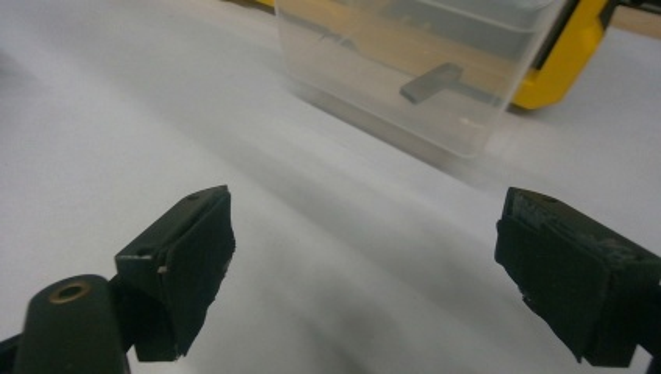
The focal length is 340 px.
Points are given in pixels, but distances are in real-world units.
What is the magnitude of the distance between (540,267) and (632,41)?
28.0 centimetres

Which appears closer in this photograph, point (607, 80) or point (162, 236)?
point (162, 236)

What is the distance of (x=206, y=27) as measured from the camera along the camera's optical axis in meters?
0.267

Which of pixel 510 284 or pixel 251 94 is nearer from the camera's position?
pixel 510 284

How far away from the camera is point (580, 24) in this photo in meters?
0.155

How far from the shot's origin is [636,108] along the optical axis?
209 mm

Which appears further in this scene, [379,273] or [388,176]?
[388,176]

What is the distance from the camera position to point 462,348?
12.7 cm

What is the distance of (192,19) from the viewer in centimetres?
27.4

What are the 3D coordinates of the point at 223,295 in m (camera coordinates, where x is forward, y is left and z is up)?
(0.139, 0.044, -0.045)

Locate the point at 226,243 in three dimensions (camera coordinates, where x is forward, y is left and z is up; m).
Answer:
(0.089, 0.027, -0.015)

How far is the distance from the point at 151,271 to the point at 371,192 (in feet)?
0.400

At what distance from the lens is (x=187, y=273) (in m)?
0.070

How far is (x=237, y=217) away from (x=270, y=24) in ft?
0.590

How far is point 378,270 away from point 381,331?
25 millimetres

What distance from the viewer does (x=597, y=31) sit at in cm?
15.9

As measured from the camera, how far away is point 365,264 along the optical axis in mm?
147
